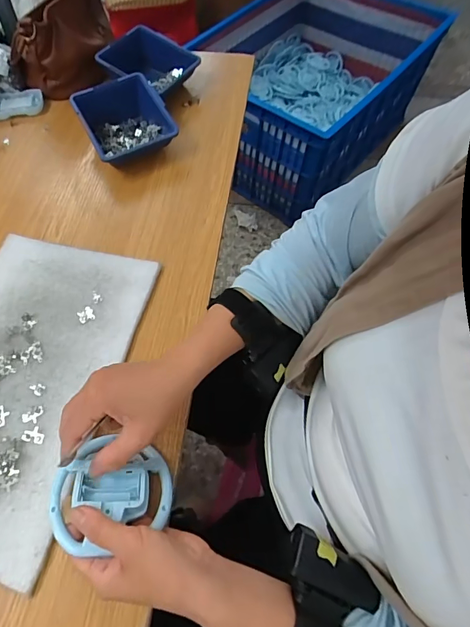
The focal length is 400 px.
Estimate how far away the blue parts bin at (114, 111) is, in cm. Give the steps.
Opposite edges: (106, 82), (144, 155)
True span ≈ 12.6 cm
Apparent span = √((144 - 106)² + (155 - 82)²) = 82 px
Distance = focal length · true span / apparent span = 400 · 12.6 / 82 = 61.5 cm
